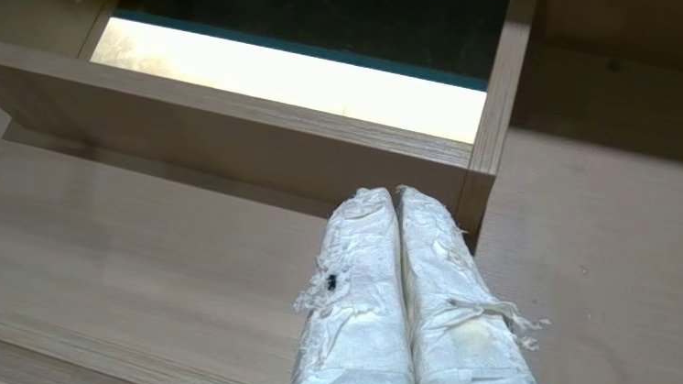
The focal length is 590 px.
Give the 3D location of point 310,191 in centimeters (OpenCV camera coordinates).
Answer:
(-2.6, 0.0, 48.1)

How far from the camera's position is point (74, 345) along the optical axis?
462 millimetres

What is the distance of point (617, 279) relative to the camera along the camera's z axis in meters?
0.46

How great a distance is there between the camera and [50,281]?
1.591 ft

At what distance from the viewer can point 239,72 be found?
587 mm

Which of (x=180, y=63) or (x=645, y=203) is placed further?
(x=180, y=63)

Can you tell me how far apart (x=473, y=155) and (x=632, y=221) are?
0.18 m

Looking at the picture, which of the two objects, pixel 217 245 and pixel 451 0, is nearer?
pixel 217 245

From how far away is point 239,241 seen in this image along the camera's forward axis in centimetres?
48.7

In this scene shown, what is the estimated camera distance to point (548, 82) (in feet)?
1.73

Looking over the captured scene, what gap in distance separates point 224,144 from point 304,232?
98mm

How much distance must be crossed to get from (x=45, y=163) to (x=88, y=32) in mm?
142

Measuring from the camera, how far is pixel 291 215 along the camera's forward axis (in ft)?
1.62

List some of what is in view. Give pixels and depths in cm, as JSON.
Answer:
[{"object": "drawer floor", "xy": [123, 259], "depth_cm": 48.8}]

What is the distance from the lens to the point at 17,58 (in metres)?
0.43

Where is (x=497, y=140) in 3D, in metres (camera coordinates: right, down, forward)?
(0.098, -0.032, 0.381)

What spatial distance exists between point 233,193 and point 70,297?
0.16 meters
